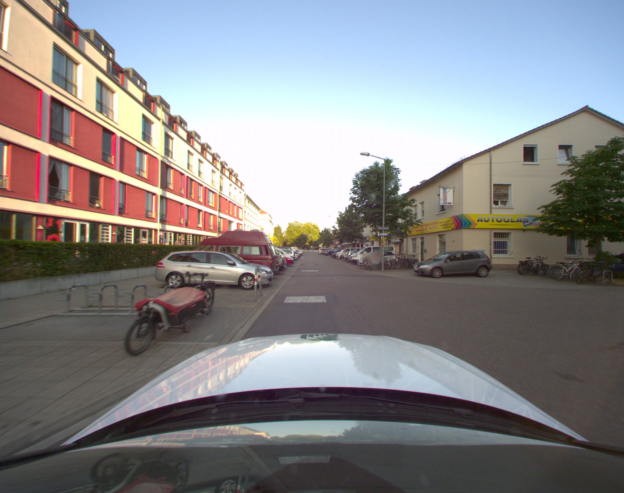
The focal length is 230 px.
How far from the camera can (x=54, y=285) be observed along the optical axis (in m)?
7.77

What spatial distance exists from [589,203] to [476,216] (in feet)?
18.2

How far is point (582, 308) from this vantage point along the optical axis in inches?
257

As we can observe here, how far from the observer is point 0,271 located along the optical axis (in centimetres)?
657

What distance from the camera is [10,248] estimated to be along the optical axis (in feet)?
22.0

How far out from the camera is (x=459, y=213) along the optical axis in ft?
57.1

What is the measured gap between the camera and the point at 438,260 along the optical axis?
1342 cm

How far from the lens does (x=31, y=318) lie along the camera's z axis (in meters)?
5.02

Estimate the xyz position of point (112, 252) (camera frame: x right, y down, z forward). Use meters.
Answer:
(-8.83, 0.32, 10.09)

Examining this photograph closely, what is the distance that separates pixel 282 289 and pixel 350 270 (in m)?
10.3

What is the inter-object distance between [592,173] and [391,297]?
13863mm

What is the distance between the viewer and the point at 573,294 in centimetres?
858

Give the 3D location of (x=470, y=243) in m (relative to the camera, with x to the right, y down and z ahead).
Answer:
(11.10, -0.09, 16.84)

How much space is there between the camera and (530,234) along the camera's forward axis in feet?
55.6

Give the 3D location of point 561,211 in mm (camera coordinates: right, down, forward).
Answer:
(14775, -1971, 14078)

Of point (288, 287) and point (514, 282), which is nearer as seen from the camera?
point (288, 287)

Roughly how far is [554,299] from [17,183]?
80.2 ft

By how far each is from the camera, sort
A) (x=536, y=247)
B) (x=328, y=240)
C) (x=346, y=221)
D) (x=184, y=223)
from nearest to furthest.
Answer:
1. (x=536, y=247)
2. (x=184, y=223)
3. (x=346, y=221)
4. (x=328, y=240)

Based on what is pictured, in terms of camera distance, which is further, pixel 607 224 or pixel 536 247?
pixel 536 247

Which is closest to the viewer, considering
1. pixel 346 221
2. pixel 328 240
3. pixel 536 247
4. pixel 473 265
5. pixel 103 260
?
pixel 103 260

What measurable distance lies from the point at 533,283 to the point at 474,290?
460cm

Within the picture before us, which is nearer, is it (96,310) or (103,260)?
(96,310)

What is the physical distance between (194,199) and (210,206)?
15.8 feet
